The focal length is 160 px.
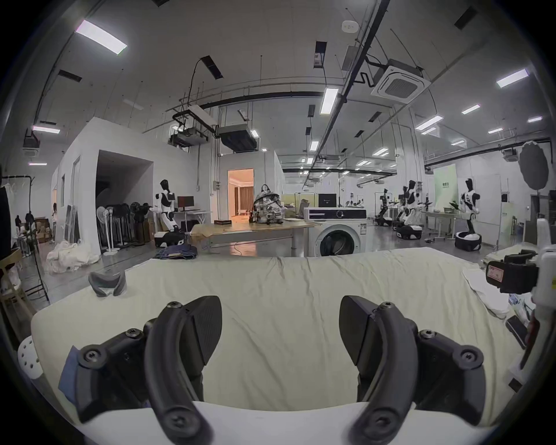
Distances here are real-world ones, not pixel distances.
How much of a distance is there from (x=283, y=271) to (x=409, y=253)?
84.6 cm

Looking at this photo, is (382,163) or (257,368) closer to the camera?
(257,368)

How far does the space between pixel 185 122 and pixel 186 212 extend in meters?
3.101

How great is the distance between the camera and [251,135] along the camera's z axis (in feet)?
17.762

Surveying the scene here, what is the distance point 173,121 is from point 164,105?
84.6 cm

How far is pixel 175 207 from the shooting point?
4.894 meters

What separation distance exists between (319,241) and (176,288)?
1272 millimetres

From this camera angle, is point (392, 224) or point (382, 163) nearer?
point (392, 224)

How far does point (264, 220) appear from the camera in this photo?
4.454ft

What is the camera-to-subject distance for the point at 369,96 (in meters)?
4.437

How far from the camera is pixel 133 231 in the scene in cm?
354.5

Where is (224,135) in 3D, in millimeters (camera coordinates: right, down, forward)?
(-1809, -2969, 4916)

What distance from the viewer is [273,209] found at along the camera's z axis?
1352 millimetres

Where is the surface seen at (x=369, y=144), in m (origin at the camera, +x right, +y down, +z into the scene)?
(4.705, -4.039, 7.075)

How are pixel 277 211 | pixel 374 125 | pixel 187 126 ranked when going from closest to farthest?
pixel 277 211, pixel 187 126, pixel 374 125

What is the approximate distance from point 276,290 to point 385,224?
6.985 metres

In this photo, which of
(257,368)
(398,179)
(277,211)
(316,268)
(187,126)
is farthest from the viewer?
(398,179)

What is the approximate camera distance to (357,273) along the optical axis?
69.1cm

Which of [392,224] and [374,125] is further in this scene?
[374,125]

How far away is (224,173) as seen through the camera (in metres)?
6.463

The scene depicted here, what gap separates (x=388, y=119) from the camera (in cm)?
466.9

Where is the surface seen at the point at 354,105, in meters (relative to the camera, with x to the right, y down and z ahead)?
(3.188, -4.948, 5.315)

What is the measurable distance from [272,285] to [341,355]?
39.7 cm
